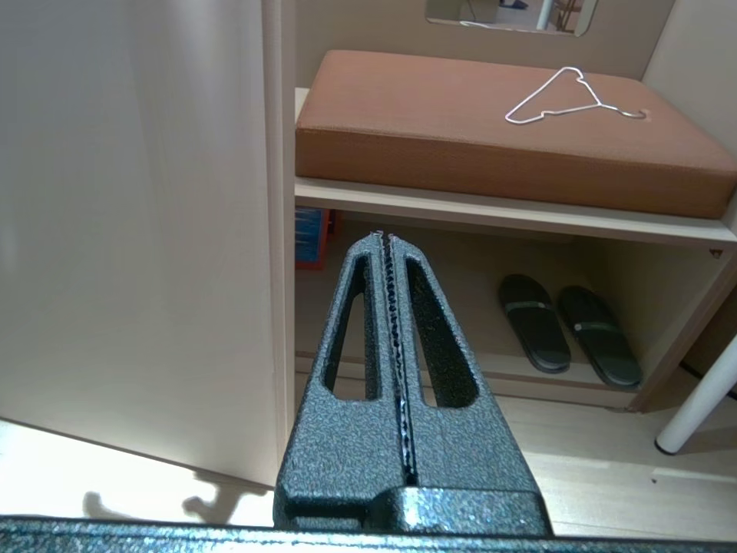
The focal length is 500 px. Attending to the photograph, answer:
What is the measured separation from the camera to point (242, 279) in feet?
1.809

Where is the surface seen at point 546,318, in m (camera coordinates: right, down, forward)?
(0.374, 0.089, 1.080)

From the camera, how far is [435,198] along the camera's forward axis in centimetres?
79.2

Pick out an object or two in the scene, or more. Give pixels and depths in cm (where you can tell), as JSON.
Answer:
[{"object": "thin white wire clothes hanger", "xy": [566, 96]}, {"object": "brown cushion", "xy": [456, 130], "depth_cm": 77.7}]

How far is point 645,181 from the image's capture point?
78.2 centimetres

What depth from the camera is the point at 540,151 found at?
761 millimetres

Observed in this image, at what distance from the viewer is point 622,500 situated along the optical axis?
88.7 cm

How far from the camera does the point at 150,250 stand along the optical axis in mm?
549

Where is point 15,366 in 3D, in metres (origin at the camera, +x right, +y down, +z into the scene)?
(-0.561, 0.143, 0.741)

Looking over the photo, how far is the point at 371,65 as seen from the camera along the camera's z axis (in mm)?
976

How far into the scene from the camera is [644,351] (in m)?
0.986

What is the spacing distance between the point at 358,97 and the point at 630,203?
1.548 ft

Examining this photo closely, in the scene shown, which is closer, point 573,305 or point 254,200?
point 254,200

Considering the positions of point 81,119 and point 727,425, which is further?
point 727,425

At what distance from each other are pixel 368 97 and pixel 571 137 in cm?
33.2

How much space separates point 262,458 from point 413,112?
60.8cm

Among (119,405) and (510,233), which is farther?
(510,233)

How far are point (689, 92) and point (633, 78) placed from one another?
0.203 meters
